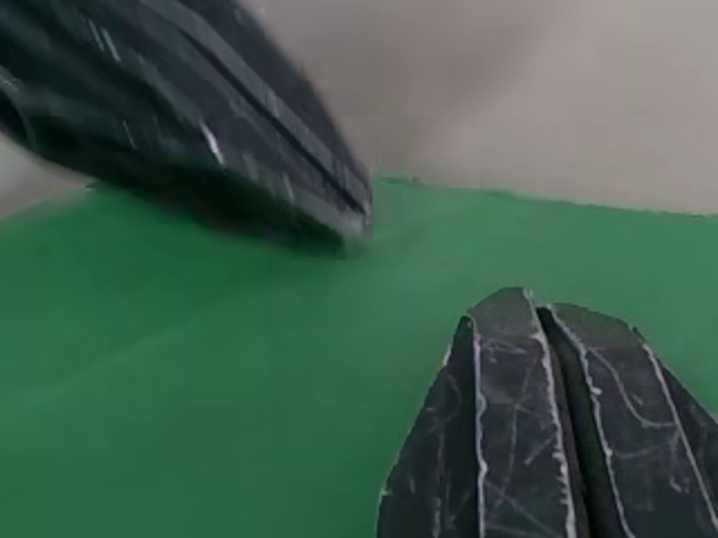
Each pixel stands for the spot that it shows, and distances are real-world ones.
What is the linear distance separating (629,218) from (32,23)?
73 millimetres

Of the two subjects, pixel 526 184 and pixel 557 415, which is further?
pixel 526 184

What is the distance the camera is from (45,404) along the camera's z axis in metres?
0.111

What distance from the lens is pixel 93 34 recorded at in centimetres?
10.3

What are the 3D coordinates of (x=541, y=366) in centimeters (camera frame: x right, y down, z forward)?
(1.5, 0.8, 7.3)

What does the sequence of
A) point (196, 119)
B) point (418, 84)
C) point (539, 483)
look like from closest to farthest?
point (539, 483) → point (196, 119) → point (418, 84)

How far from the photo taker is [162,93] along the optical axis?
0.100 metres

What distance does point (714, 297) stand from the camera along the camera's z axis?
95 mm

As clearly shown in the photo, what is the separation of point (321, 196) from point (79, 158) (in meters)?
0.027

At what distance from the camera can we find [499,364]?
7.3 centimetres

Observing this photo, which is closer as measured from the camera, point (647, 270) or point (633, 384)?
point (633, 384)

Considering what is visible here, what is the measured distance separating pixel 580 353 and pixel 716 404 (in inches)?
0.83

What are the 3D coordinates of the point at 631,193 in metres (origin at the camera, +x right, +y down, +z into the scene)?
(0.036, -0.010, 0.112)

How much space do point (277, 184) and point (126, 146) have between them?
0.017 metres

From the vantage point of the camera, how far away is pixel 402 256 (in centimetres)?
11.1

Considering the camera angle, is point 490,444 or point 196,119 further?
point 196,119

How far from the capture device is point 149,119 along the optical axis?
10.0cm

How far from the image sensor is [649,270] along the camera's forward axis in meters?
0.100

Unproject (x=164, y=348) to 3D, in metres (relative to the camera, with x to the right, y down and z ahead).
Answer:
(-0.023, 0.010, 0.112)

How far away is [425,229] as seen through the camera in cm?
11.3

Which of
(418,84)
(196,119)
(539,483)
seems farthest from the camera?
(418,84)

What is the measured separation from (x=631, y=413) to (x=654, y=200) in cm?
4.9

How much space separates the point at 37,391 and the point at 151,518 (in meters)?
0.027
